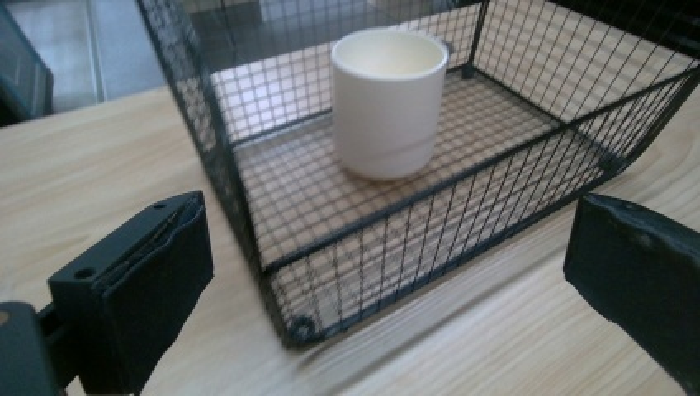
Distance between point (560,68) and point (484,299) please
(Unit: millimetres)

342

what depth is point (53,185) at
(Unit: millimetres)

315

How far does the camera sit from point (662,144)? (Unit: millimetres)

337

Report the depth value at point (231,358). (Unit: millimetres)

216

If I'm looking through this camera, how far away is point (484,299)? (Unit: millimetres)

239

